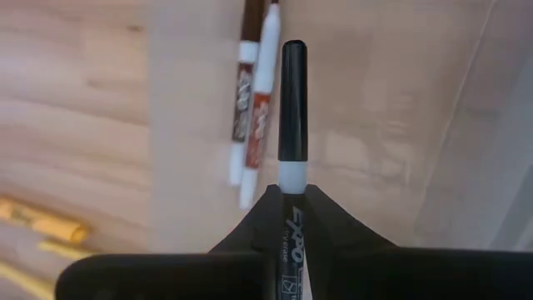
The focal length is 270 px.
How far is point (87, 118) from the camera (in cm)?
21.2
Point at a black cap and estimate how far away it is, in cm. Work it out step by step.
Pixel: (291, 99)
Endpoints: (293, 40), (293, 161)
Apparent size = 161 - 40 = 121 px
True size ≈ 4.6 cm
Distance from the camera = focal length · true size / apparent size = 270 · 4.6 / 121 = 10.3 cm
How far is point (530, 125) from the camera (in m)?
0.134
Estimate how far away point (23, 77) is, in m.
0.216
